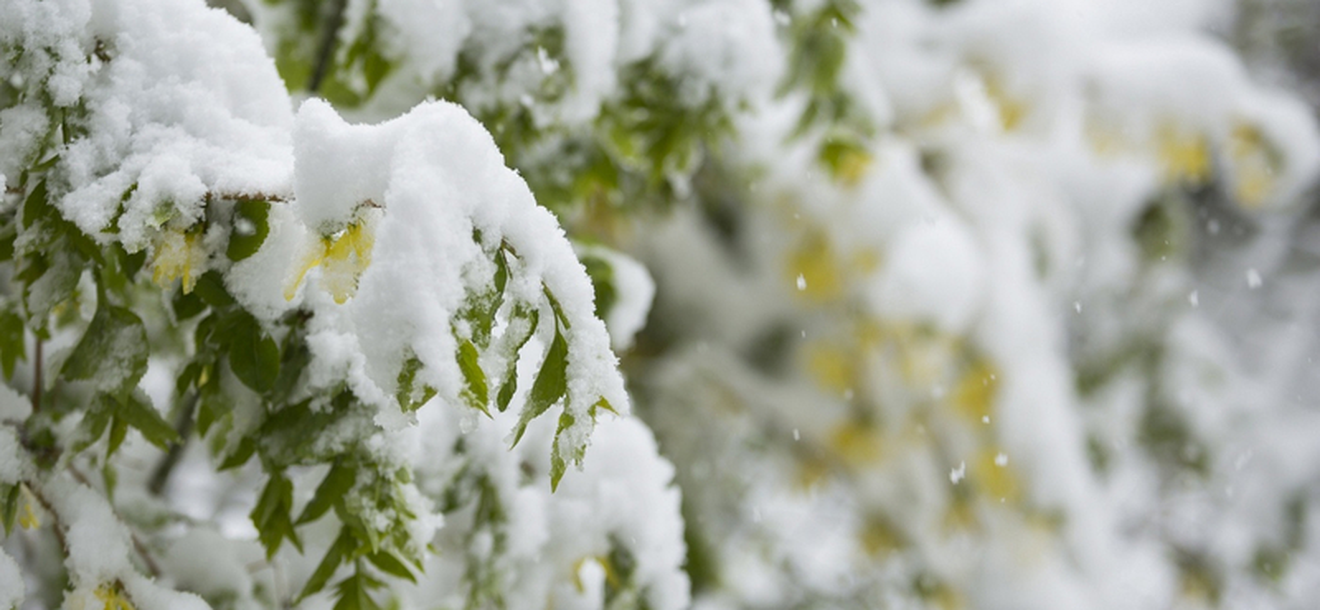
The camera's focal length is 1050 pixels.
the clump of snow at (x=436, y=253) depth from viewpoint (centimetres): 40
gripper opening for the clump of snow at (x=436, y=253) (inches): 4
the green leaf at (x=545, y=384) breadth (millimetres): 13
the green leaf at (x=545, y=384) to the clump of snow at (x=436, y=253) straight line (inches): 3
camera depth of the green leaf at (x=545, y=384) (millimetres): 421
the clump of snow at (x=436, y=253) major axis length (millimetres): 169
